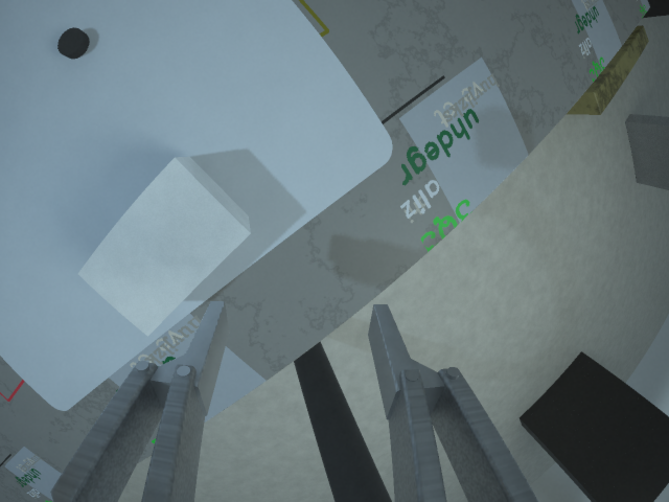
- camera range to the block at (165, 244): 158mm.
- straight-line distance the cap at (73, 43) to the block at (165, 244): 161mm.
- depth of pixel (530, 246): 1360mm.
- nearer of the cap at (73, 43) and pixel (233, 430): The cap at (73, 43).
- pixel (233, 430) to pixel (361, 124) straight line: 1381mm.
